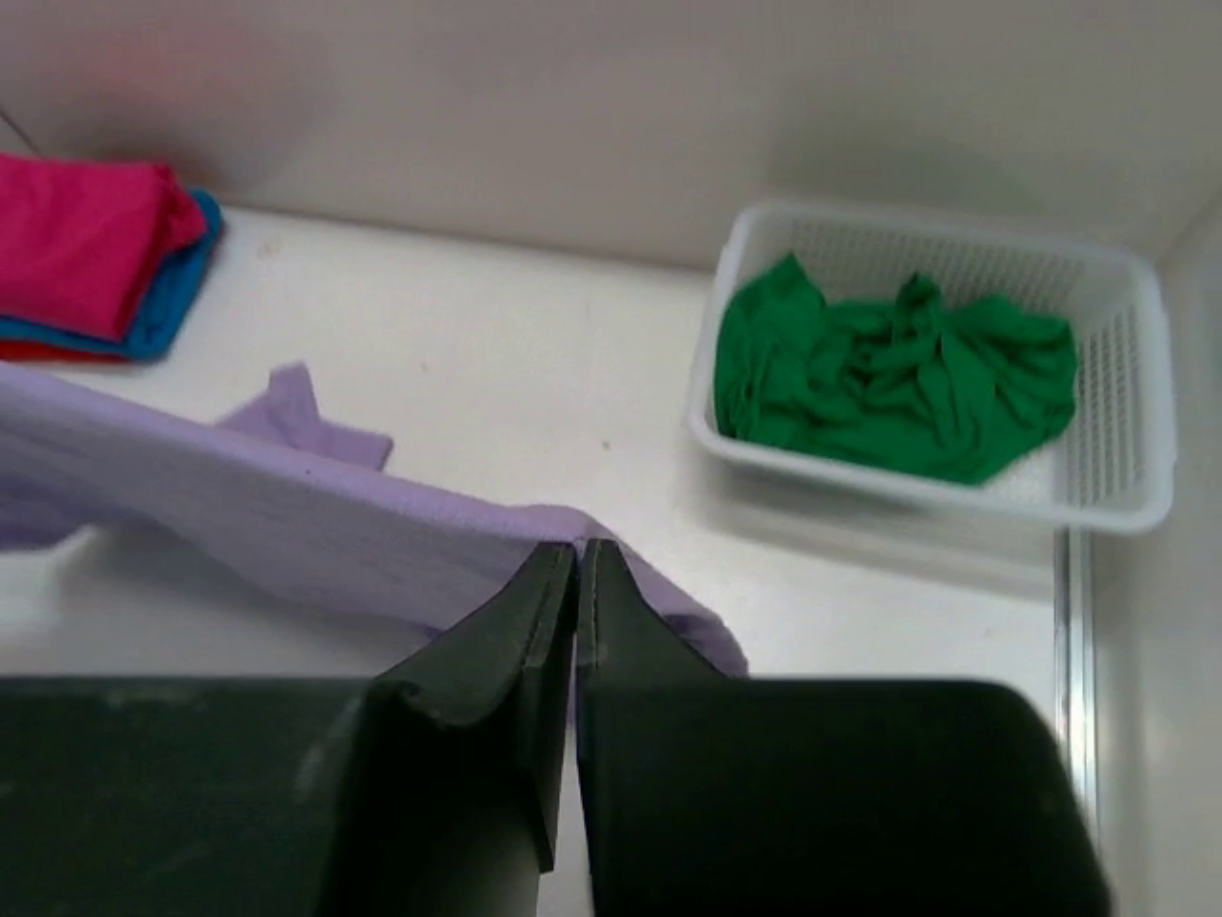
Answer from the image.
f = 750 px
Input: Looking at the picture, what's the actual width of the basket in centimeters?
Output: 35.8
